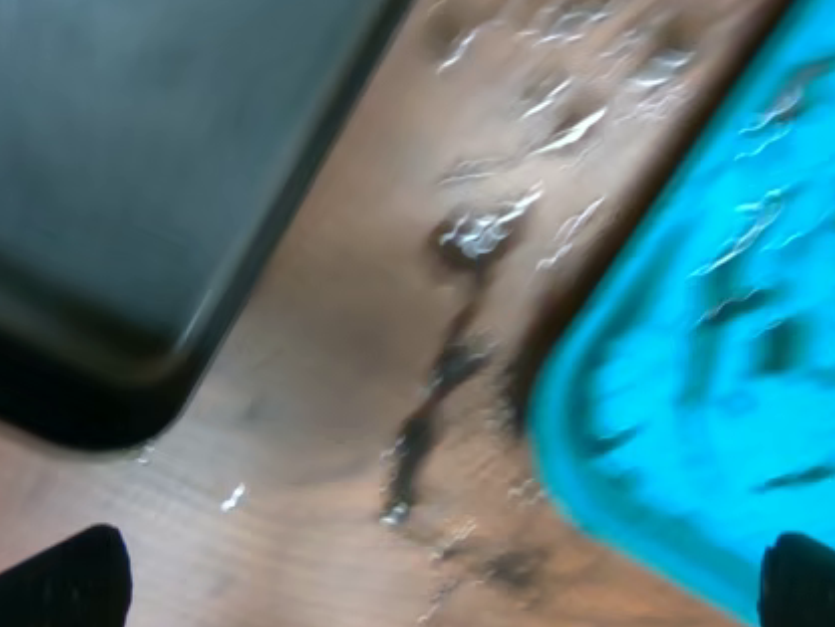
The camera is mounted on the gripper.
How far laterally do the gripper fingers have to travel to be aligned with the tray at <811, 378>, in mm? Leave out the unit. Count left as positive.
-123
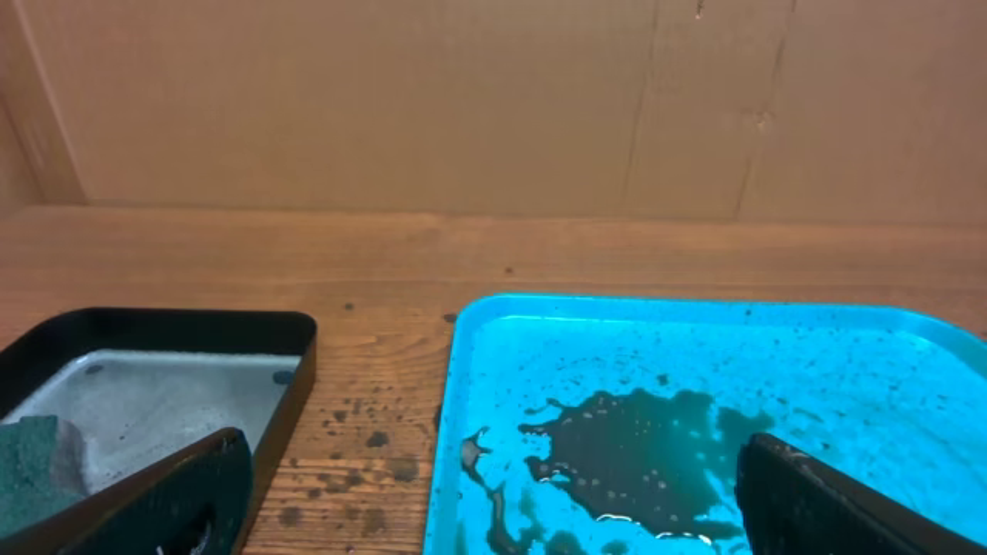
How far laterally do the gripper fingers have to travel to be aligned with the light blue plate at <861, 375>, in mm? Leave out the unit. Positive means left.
-271
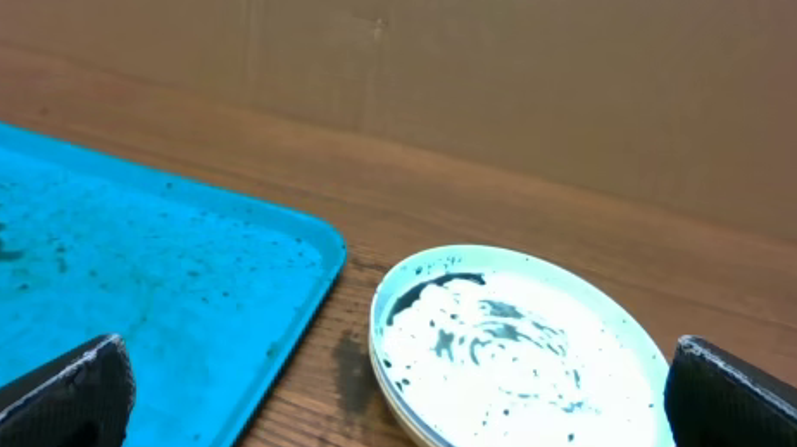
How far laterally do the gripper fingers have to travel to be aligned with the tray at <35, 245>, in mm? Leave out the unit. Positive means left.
246
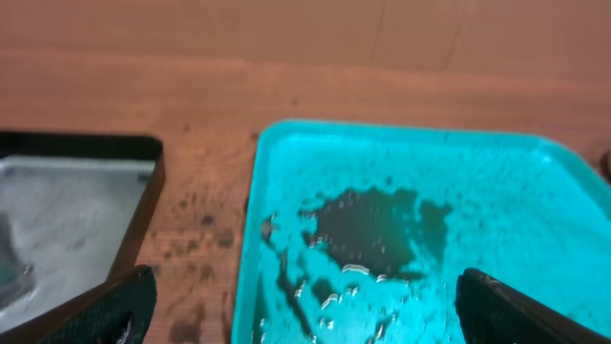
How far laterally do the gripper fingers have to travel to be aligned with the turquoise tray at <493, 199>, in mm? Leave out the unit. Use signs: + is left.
-210
